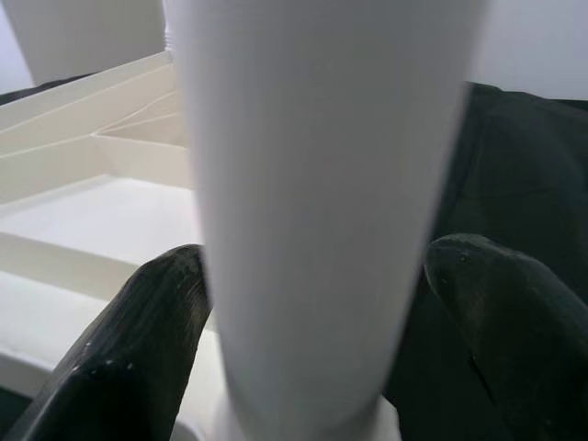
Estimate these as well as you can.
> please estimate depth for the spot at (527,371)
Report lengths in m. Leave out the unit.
0.065
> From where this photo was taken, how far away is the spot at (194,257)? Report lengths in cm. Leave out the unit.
7.6
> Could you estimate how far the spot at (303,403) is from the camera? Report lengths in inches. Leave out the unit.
2.8
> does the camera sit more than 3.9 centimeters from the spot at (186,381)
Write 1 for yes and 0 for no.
1
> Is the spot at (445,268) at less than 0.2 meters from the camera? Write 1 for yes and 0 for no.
1
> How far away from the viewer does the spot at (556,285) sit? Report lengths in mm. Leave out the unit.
67
